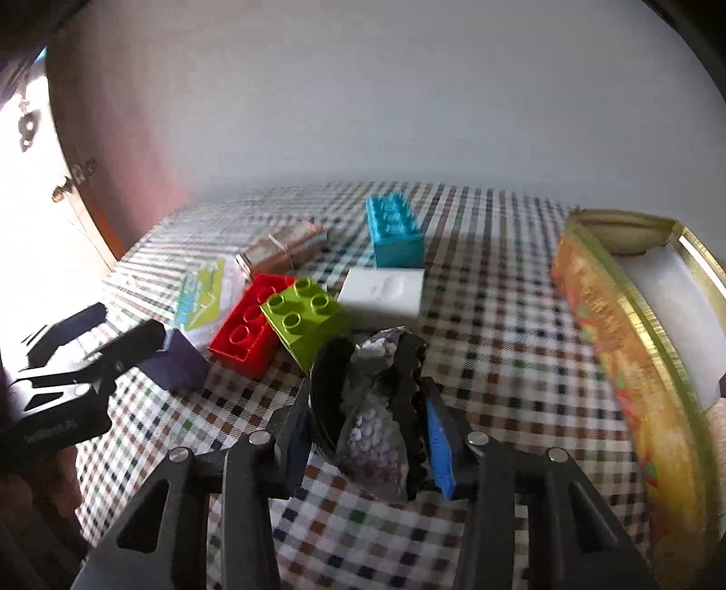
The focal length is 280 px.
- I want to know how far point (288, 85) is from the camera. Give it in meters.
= 0.268
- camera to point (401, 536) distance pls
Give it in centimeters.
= 9.1
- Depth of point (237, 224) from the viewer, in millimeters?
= 307
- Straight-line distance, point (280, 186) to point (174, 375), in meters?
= 0.347
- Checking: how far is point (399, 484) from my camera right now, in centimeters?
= 8.3
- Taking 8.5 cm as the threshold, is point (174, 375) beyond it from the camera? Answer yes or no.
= yes
